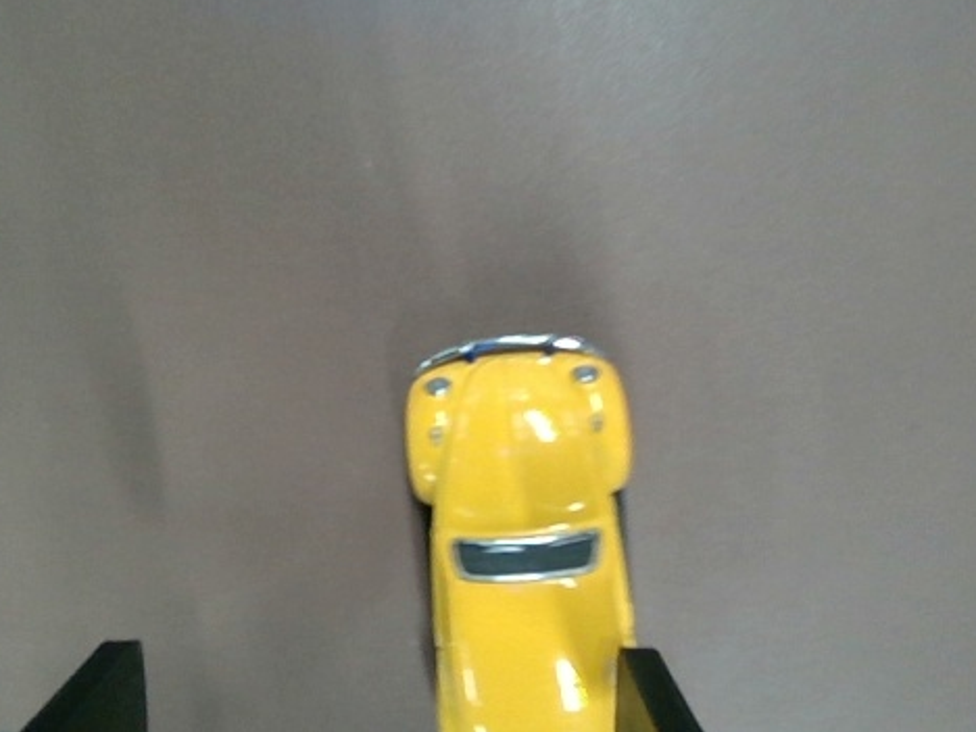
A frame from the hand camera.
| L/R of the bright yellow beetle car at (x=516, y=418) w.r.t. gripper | right |
